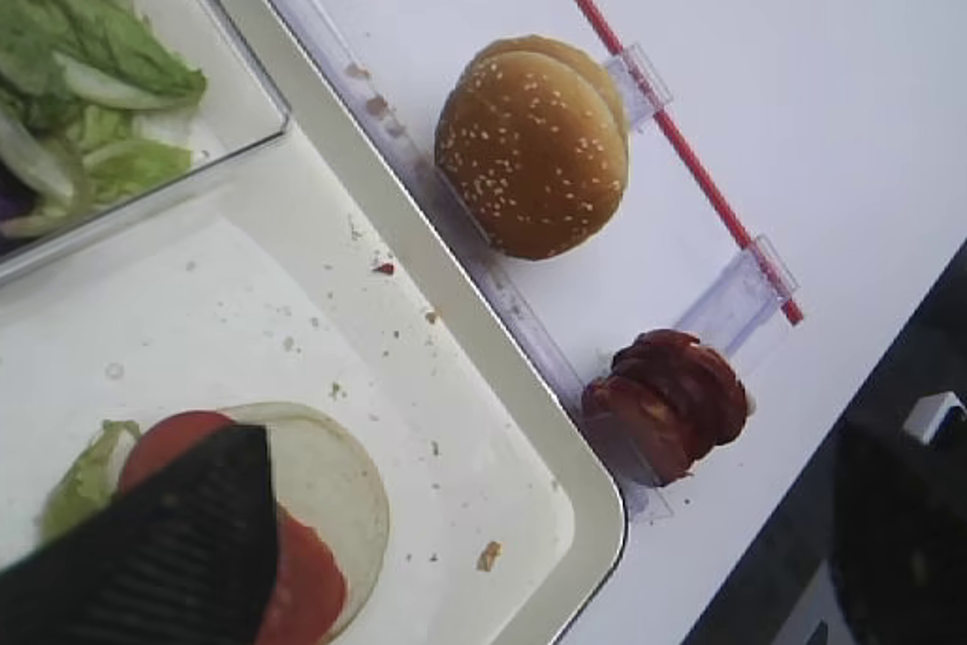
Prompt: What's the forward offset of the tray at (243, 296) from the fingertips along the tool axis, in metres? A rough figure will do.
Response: 0.22

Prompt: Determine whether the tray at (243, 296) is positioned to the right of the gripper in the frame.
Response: no

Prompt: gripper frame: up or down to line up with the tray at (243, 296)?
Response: down

